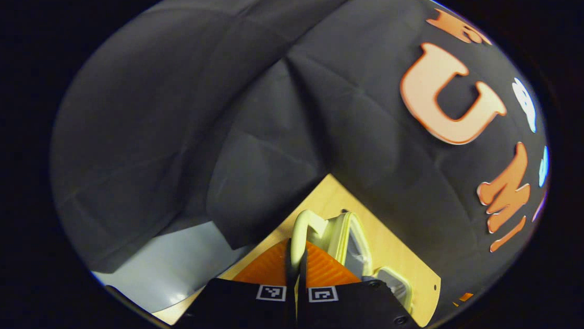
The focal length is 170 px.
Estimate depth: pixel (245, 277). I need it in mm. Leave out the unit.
74
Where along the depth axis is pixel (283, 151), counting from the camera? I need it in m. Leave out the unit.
0.671
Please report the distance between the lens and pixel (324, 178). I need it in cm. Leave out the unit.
65.3
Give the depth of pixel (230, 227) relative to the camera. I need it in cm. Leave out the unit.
89.2
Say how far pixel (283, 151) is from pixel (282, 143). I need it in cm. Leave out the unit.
3.8
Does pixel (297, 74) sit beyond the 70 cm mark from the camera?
no
